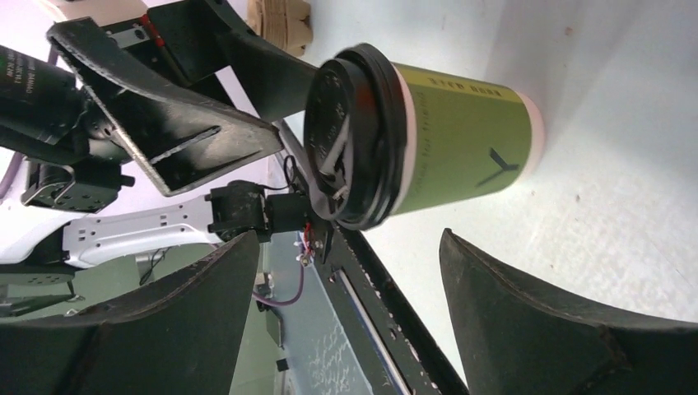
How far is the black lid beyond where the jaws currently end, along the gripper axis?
2.9 centimeters
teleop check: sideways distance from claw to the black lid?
0.3 centimeters to the right
